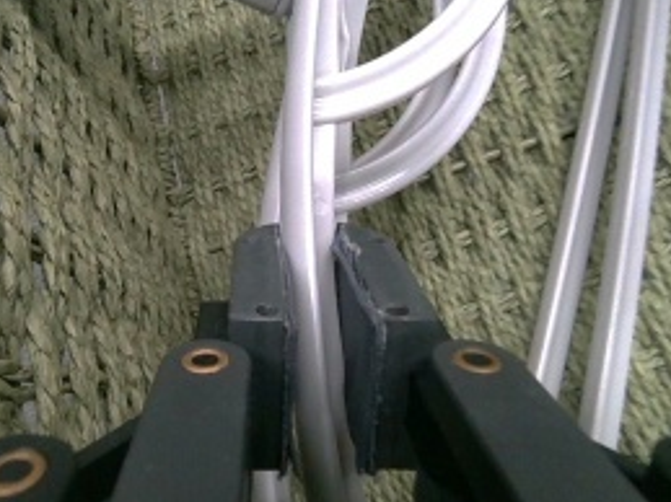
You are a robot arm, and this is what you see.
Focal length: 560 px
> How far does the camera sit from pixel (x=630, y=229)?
18.3 centimeters
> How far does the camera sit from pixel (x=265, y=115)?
20.7 centimeters
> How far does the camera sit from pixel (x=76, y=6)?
15.8 centimeters
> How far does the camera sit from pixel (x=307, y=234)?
9.7 centimeters
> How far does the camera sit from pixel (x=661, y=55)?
19.4 centimeters
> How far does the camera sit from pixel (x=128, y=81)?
19.2 centimeters
